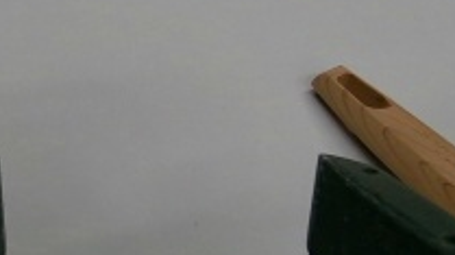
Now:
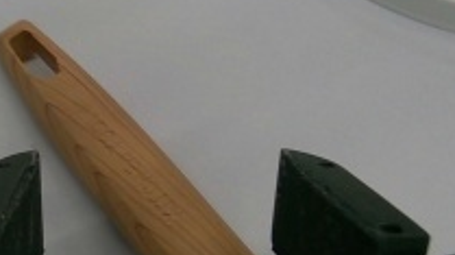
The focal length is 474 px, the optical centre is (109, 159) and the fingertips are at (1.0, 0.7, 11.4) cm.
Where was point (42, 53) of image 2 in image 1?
[365, 91]
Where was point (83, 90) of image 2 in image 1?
[416, 122]
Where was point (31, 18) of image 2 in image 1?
[347, 66]
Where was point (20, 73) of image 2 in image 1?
[352, 103]
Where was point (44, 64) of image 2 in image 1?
[373, 99]
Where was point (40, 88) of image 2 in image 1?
[376, 116]
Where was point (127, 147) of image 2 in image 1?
out of view
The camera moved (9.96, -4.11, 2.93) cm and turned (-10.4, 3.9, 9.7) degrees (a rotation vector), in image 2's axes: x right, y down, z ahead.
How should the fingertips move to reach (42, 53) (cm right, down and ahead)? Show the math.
In image 1: (365, 91)
Lens distortion: small
Without the rotation = (365, 91) rotated by (10.4, -3.9, -9.7) degrees = (314, -37)
Disparity in x = 314 − 42 = 272 px
Pixels from centre = 314 − 109 = 205 px
Depth = (focal length × move right − pixels from centre × move ahead) ÷ disparity = (474 × 9.96 − 205 × 2.93) ÷ 272 = (4721.04 − 600.65) ÷ 272 = 4120.39 ÷ 272 = 15.1 cm
Right of the camera = (x − centre x) × depth ÷ focal length = (42 − 109) × 15.1 ÷ 474 = -2.1 cm
Down from the camera = (y − centre y) × depth ÷ focal length = (53 − 159) × 15.1 ÷ 474 = -3.4 cm
Offset = (right, down, depth) − fingertips = (-2.1, -3.4, 15.1) − (1.0, 0.7, 11.4) = (-3.1, -4.1, 3.7) cm
Would the fingertips close on that exact spot? no
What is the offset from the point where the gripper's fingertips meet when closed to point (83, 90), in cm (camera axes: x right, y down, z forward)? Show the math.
In image 1: (416, 122)
Lens distortion: small
Without the rotation = (416, 122) rotated by (10.4, -3.9, -9.7) degrees = (366, -12)
Disparity in x = 366 − 83 = 283 px
Pixels from centre = 366 − 109 = 257 px
Depth = (focal length × move right − pixels from centre × move ahead) ÷ disparity = (474 × 9.96 − 257 × 2.93) ÷ 283 = (4721.04 − 753.01) ÷ 283 = 3968.03 ÷ 283 = 14.0 cm
Right of the camera = (x − centre x) × depth ÷ focal length = (83 − 109) × 14.0 ÷ 474 = -0.8 cm
Down from the camera = (y − centre y) × depth ÷ focal length = (90 − 159) × 14.0 ÷ 474 = -2.0 cm
Offset = (right, down, depth) − fingertips = (-0.8, -2.0, 14.0) − (1.0, 0.7, 11.4) = (-1.8, -2.7, 2.6) cm
Would the fingertips close on that exact spot? no
